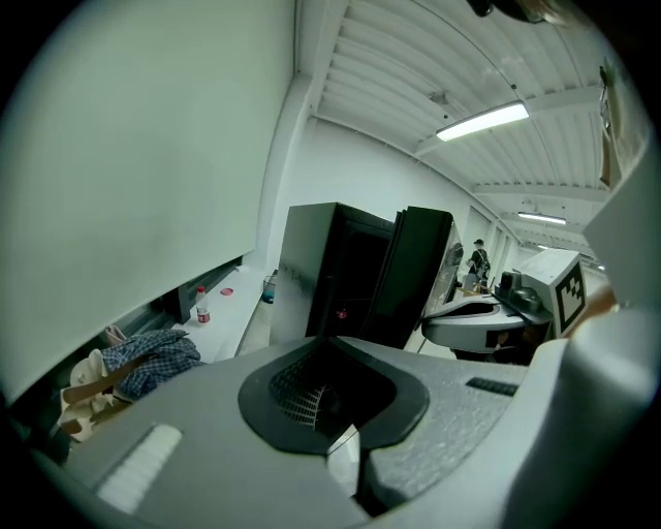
From where this photo was taken, how far away is pixel (365, 148)?
2.3 meters.
How far does pixel (390, 143) lie from the point of view of this shot?
Approximately 2.2 meters.
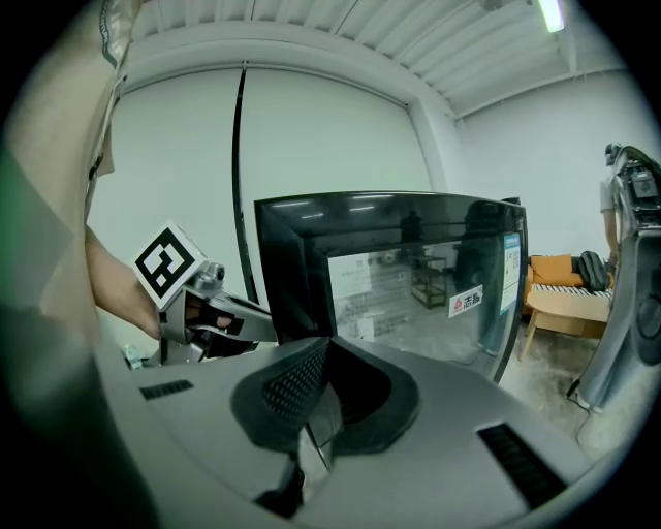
From where this photo was taken, how far away is pixel (452, 145)?
1.4 meters.
How far does pixel (229, 149) lie from the point of view of this shot?
Approximately 0.7 meters.
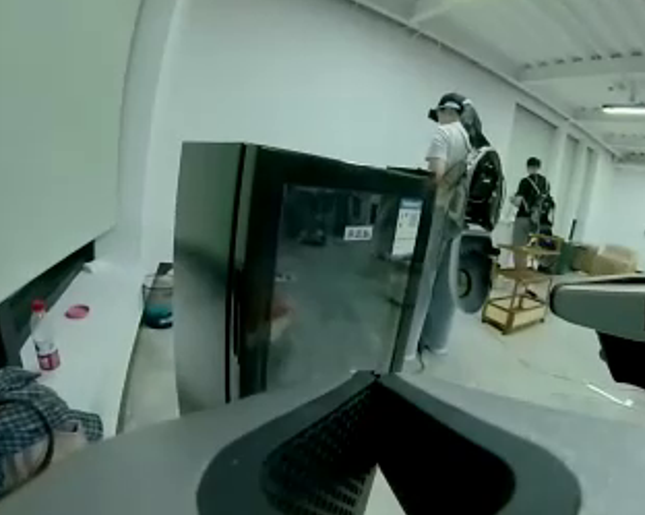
From where this photo was taken, how far away is pixel (118, 249)?
1.5 meters.
How far does pixel (389, 92) lie from the point of view of this shot?
Approximately 2.9 meters.
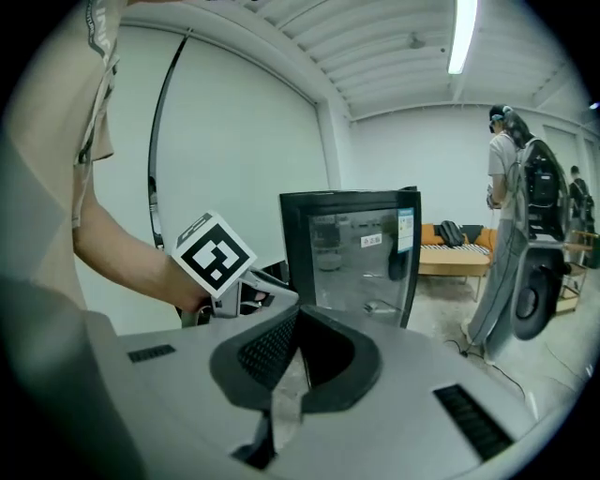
From where this photo was taken, how far away is pixel (280, 155)?
1.1 meters.
How far does pixel (333, 173) lie from the point of view of this shot?
Approximately 1.7 meters.
